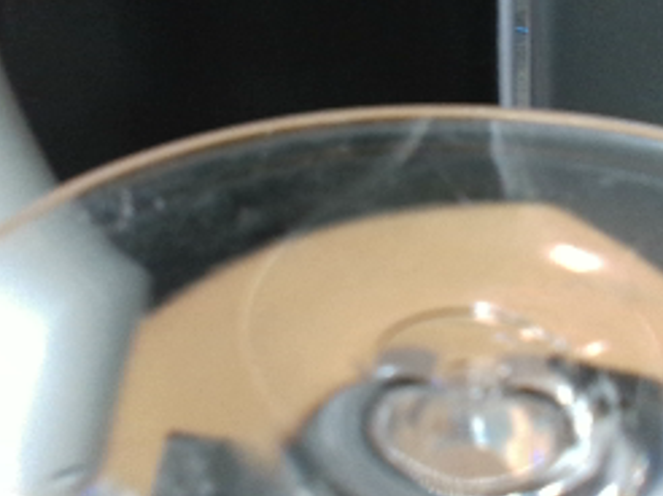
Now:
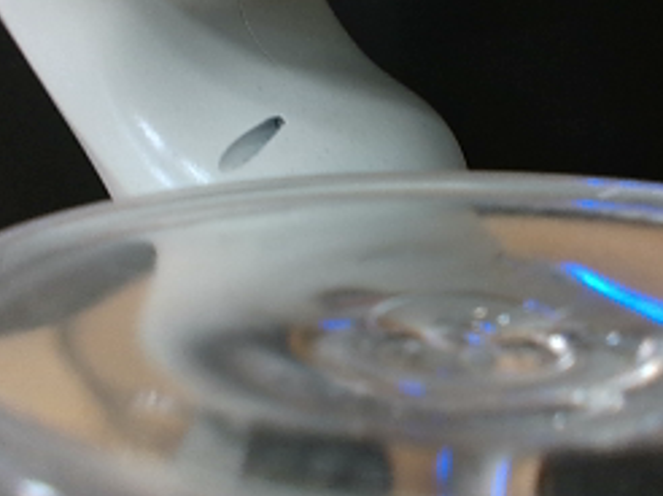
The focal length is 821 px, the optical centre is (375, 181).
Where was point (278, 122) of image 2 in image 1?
out of view
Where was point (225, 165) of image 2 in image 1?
out of view
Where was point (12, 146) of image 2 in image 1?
out of view
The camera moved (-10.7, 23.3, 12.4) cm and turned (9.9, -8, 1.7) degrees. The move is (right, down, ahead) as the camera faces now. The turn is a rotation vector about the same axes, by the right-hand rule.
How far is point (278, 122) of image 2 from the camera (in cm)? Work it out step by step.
Match in image 1: out of view, so can't triangulate
Depth ~ 23.6 cm
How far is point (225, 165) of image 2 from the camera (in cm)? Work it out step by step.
Match in image 1: out of view, so can't triangulate
Depth ~ 22.9 cm
